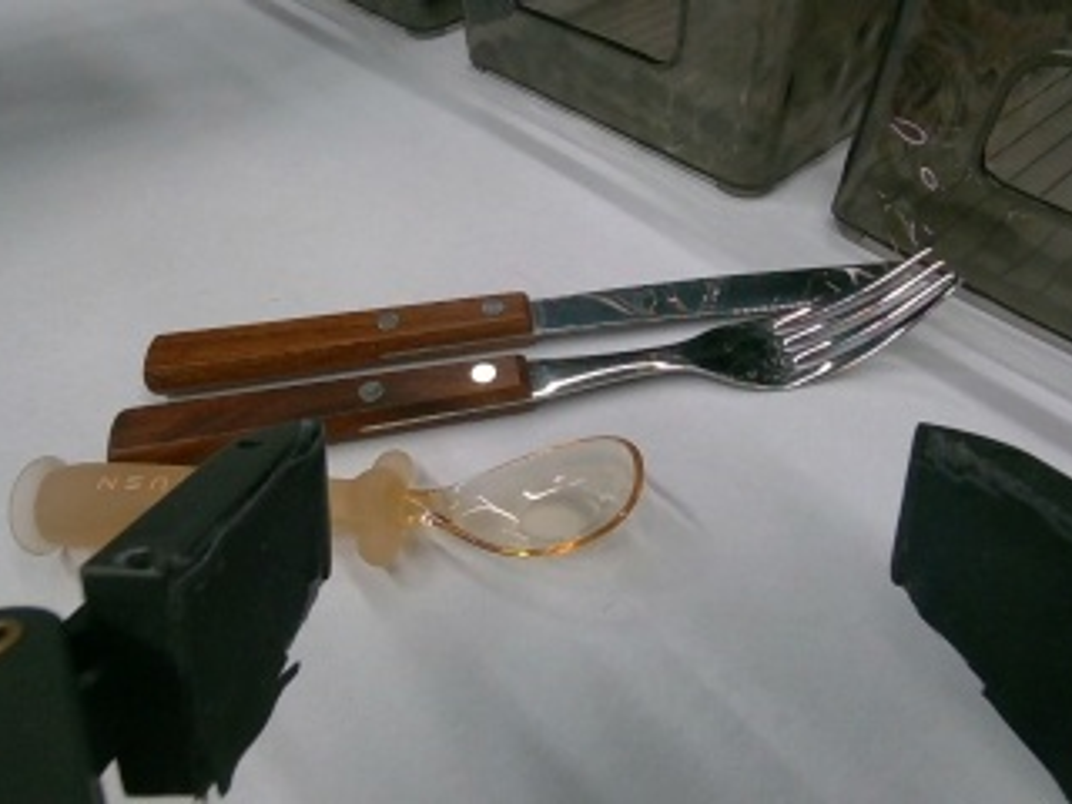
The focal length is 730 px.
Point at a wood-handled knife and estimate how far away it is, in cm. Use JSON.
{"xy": [363, 340], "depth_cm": 18.1}
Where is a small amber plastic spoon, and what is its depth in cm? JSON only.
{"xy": [537, 507], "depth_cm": 15.6}
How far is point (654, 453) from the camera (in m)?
0.165
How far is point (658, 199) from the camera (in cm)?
22.9
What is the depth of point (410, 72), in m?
0.300
